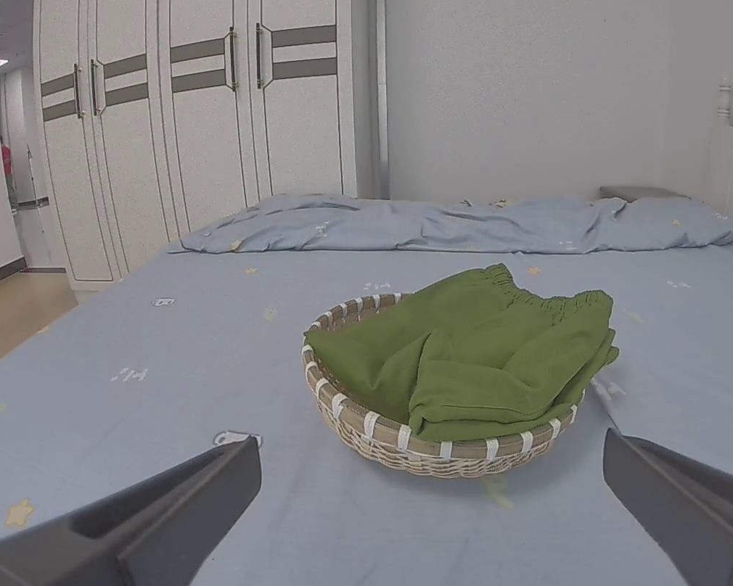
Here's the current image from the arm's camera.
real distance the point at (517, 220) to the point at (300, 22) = 1066 millimeters
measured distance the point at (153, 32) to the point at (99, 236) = 966 millimeters
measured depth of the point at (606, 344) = 315 millimeters
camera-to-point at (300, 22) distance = 1175 millimeters
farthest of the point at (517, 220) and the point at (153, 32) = the point at (153, 32)
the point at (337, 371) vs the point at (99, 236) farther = the point at (99, 236)
